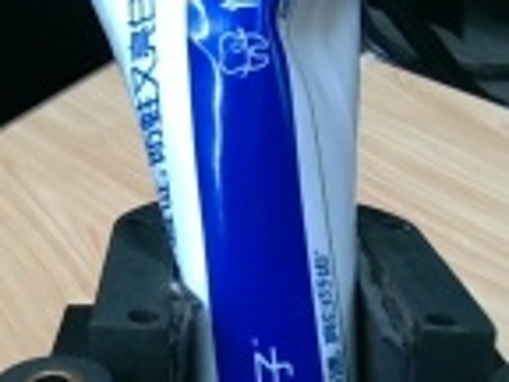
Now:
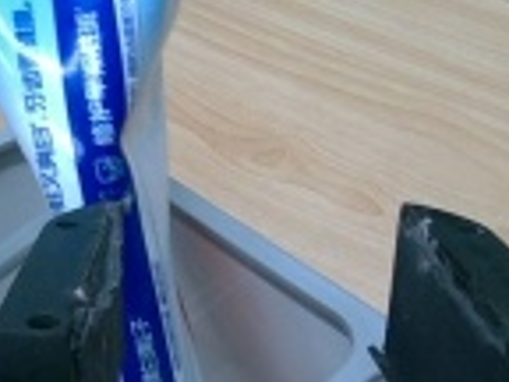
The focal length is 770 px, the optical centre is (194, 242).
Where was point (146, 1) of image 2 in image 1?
moved
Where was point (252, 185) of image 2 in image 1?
out of view
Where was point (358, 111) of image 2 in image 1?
out of view
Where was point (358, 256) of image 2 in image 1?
out of view
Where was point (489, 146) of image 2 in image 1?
out of view
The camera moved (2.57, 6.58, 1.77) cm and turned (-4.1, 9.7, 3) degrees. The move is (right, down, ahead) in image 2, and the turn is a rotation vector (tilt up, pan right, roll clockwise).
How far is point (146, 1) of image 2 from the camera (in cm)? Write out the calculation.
In image 1: it moved, so can't triangulate
Estimated depth ≈ 13.3 cm
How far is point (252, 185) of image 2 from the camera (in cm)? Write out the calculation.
In image 1: out of view, so can't triangulate
Estimated depth ≈ 33.2 cm
